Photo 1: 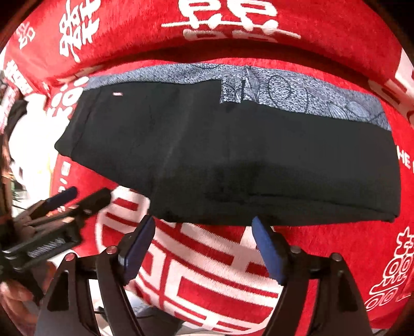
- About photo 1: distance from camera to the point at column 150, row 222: 10.5 cm.
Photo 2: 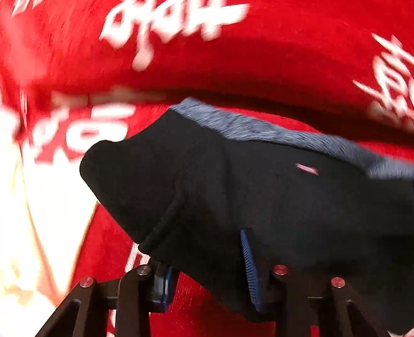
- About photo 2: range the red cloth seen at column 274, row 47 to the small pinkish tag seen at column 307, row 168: 13.4 cm.
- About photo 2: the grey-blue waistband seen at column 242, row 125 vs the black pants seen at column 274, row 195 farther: The grey-blue waistband.
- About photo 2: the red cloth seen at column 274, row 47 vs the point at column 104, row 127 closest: The red cloth seen at column 274, row 47.
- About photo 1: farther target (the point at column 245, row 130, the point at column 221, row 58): The point at column 221, row 58.
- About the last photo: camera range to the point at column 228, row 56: 19.0 cm.
